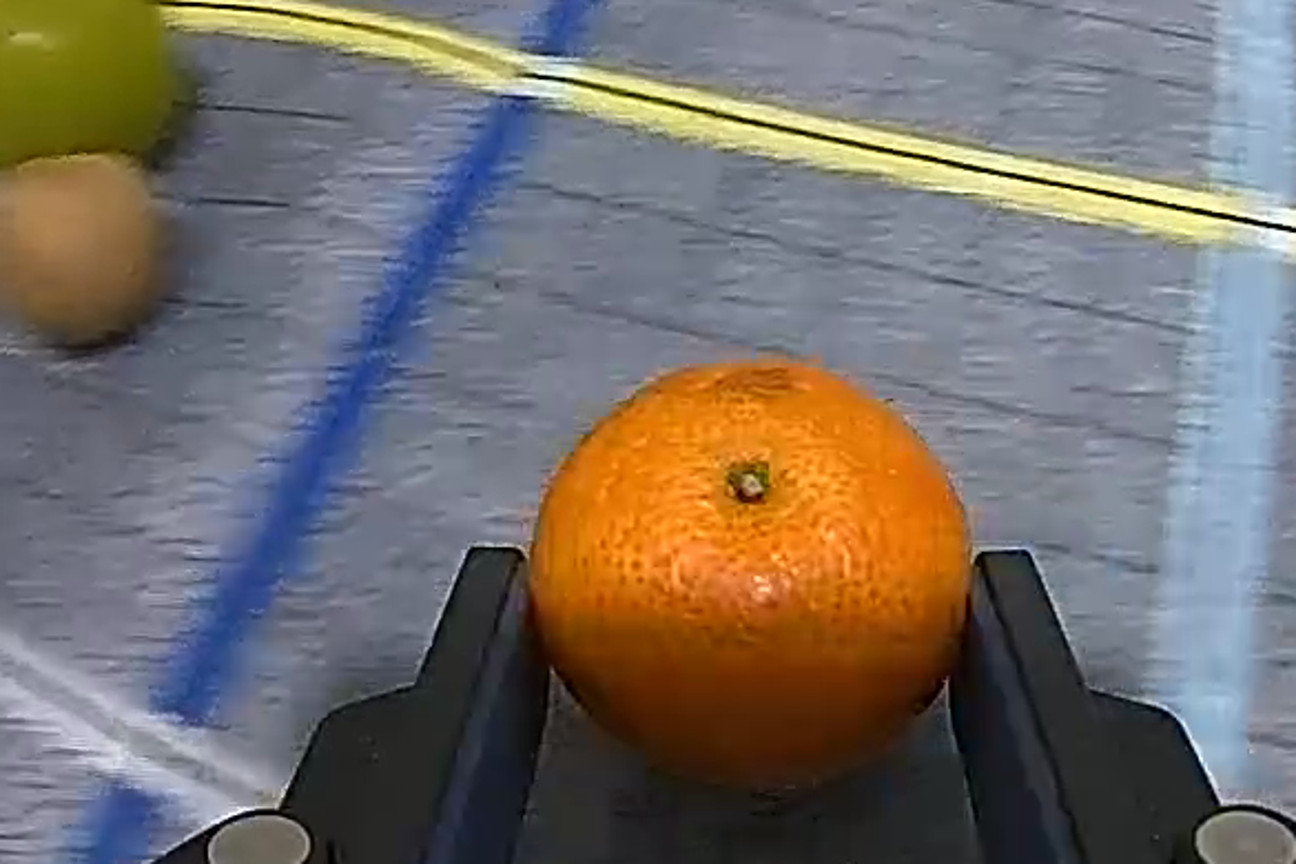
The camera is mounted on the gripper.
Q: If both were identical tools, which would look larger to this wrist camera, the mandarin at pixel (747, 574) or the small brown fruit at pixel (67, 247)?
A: the mandarin
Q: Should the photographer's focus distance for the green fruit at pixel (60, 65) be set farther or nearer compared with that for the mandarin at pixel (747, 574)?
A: farther
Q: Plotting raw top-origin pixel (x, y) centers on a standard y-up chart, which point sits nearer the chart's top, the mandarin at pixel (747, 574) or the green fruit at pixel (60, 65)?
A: the mandarin
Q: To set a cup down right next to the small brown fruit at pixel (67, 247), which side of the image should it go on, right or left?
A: left
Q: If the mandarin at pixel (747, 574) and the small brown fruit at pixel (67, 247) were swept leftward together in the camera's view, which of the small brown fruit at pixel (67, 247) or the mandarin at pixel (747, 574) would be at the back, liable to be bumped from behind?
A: the mandarin
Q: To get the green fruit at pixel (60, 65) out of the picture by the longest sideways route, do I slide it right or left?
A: right
